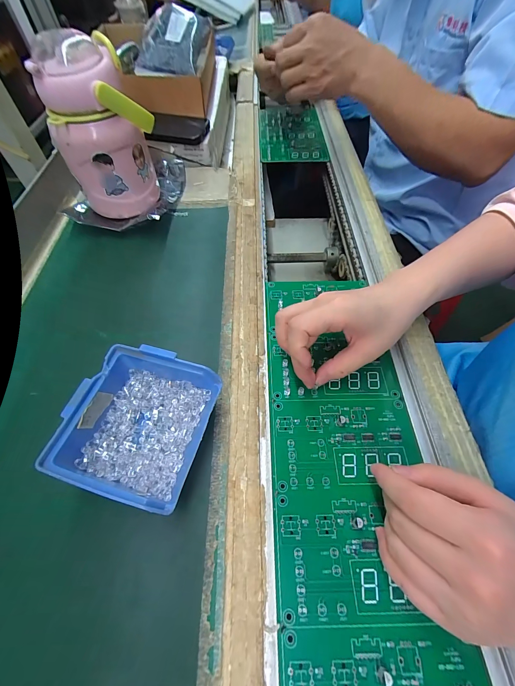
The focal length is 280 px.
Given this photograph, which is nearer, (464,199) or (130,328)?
(130,328)

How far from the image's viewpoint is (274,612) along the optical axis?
0.602 feet

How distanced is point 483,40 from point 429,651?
0.655m

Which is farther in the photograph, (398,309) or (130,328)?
(130,328)

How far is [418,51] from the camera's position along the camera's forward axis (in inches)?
18.40

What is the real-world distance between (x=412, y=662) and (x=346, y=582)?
0.052 m

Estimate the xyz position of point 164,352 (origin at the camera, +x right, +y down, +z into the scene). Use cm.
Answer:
(-7.5, 0.7, 22.5)

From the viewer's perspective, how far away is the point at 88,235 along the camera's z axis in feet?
1.246

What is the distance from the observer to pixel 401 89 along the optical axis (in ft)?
1.299

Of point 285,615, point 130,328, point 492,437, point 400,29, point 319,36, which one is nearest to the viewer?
point 285,615

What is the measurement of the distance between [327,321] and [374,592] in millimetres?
191

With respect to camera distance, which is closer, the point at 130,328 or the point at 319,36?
the point at 130,328

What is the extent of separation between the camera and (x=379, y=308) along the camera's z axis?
22.9cm

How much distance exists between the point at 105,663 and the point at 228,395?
181mm

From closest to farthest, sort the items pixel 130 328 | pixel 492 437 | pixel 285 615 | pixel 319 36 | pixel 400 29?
pixel 285 615
pixel 492 437
pixel 130 328
pixel 319 36
pixel 400 29

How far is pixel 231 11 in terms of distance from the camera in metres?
0.911

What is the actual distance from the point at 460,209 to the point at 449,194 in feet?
0.130

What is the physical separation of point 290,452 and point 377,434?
3.17 inches

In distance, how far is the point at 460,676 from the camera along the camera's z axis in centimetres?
17.0

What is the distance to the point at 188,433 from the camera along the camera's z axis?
0.737 feet

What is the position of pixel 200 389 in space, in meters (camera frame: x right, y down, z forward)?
(-0.049, 0.040, 0.240)

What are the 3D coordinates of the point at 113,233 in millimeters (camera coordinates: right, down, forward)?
(-193, -146, 374)

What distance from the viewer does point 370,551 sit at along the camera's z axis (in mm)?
203
